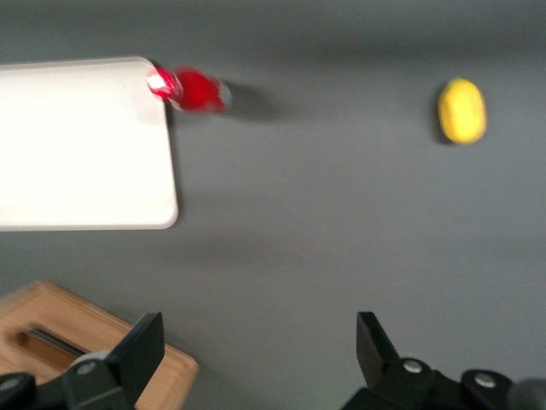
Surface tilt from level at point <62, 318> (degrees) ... 85
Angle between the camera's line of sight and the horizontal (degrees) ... 74
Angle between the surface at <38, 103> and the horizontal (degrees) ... 0
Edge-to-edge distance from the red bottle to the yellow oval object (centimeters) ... 29.3
